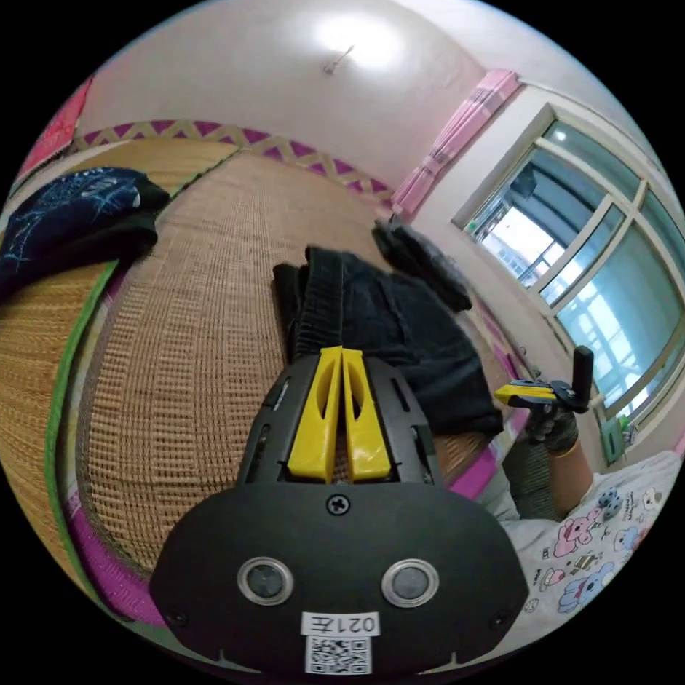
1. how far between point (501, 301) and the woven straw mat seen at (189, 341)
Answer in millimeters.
1675
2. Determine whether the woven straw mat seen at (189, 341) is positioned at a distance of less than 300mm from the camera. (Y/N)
Y
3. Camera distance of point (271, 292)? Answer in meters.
0.280
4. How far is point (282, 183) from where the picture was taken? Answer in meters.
0.677
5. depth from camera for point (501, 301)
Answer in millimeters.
1186
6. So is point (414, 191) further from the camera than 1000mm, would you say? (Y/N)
Y
